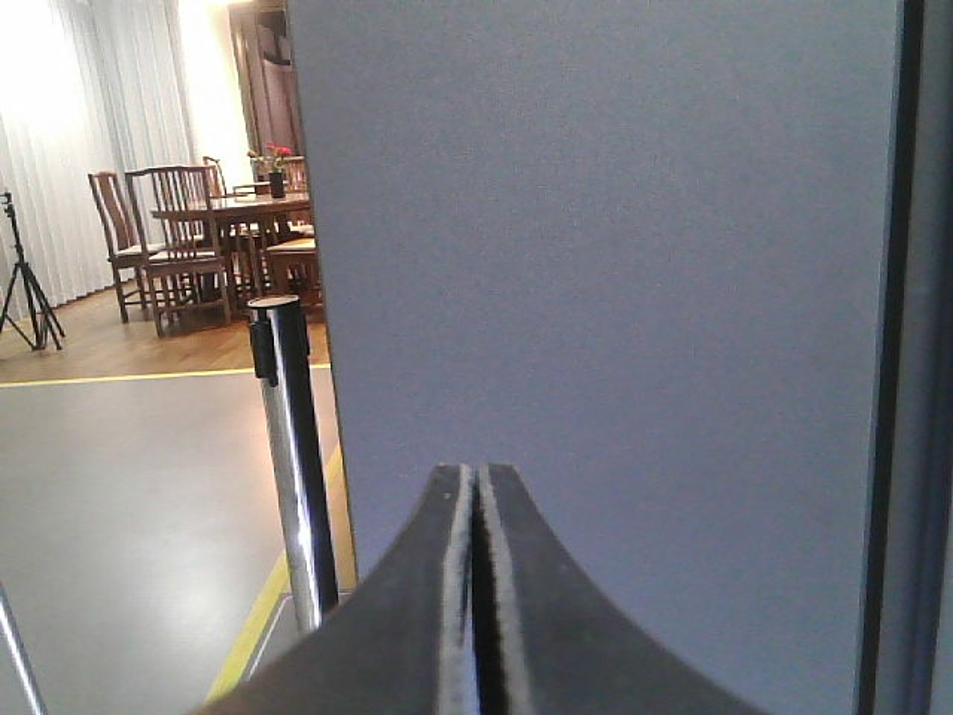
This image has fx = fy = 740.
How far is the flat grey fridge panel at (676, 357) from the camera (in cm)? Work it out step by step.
Actual size ≈ 36.0 cm
Edges: (334, 357), (876, 357)
Apparent size = 876 − 334 = 542 px
Depth = focal length × actual size / apparent size = 740 × 36.0 / 542 = 49.2 cm
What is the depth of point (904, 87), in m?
0.44
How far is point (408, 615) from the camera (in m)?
0.08
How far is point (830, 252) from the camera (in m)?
0.47
